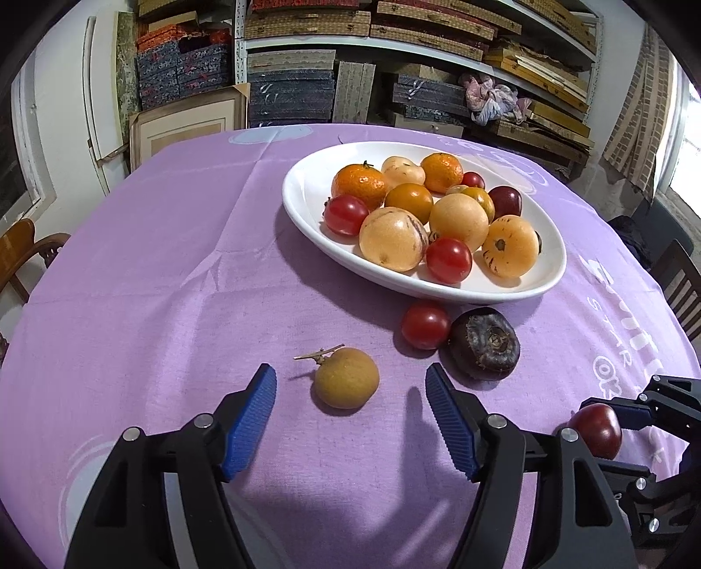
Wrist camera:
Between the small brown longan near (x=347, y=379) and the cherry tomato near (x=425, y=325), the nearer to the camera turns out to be the small brown longan.
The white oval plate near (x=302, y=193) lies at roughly 21.0 centimeters from the camera.
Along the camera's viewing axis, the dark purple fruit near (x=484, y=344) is 13.0 centimeters out.
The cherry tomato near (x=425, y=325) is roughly 2.6 centimeters across.
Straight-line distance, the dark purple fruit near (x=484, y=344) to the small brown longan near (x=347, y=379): 7.5 centimeters.
